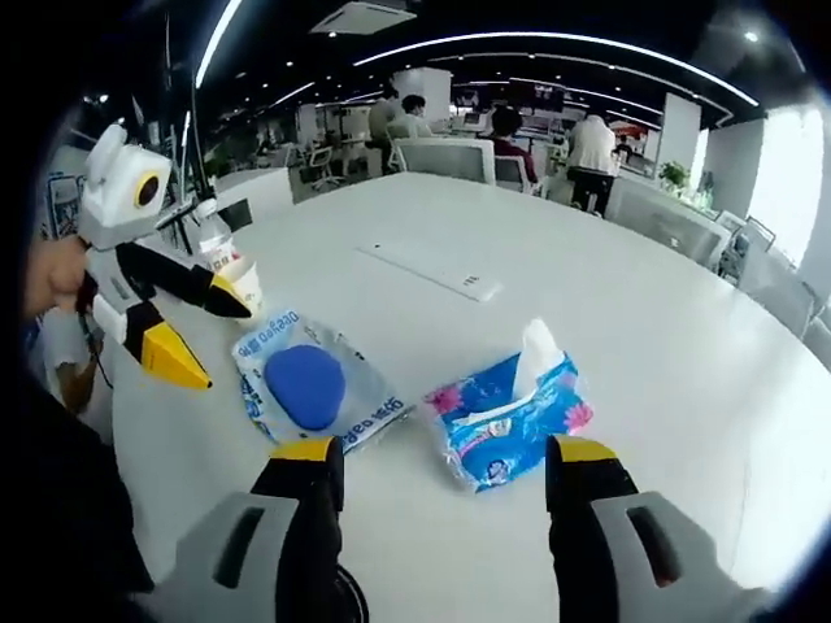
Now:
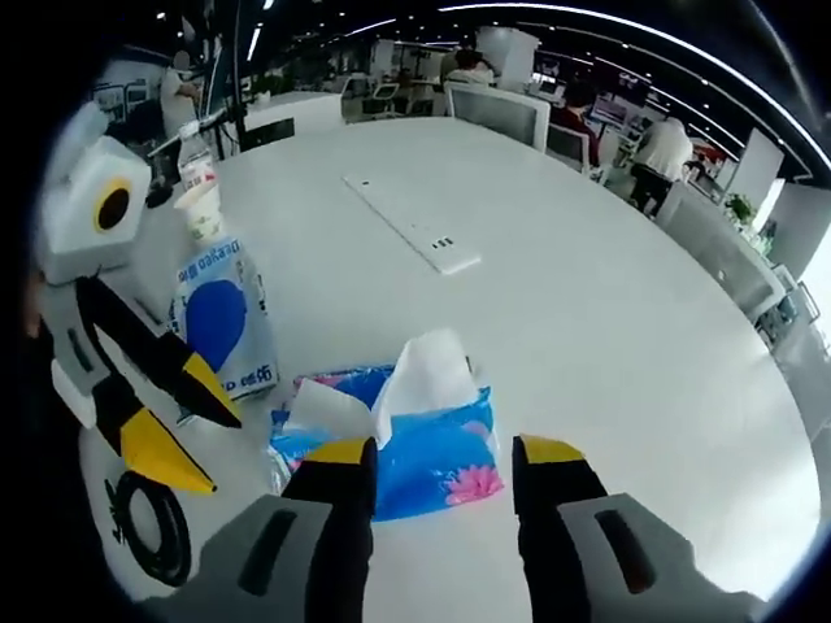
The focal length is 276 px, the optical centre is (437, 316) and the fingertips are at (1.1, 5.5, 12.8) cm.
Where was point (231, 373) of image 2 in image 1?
[356, 416]
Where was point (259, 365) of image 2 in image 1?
[383, 400]
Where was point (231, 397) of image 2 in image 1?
[375, 431]
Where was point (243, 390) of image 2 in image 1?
[383, 421]
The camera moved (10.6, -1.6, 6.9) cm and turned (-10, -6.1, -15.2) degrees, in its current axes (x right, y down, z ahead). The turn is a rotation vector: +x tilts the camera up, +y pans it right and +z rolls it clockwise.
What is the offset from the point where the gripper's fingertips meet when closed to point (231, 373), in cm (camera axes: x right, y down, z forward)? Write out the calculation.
In image 1: (356, 416)
Lens distortion: too large to triangulate
Estimated depth ≈ 17.7 cm
Right of the camera ≈ -17.1 cm
Down from the camera ≈ 4.7 cm
From the fingertips = (right, down, depth) − fingertips = (-17.1, 4.7, 17.7) − (1.1, 5.5, 12.8) = (-18.2, -0.8, 4.9) cm
If I closed now, would that point be between the fingertips? no
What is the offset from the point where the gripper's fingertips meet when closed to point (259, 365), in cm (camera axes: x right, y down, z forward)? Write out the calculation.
In image 1: (383, 400)
Lens distortion: too large to triangulate
Estimated depth ≈ 18.7 cm
Right of the camera ≈ -14.5 cm
Down from the camera ≈ 4.0 cm
From the fingertips = (right, down, depth) − fingertips = (-14.5, 4.0, 18.7) − (1.1, 5.5, 12.8) = (-15.6, -1.5, 5.9) cm
If I closed now, would that point be between the fingertips? no
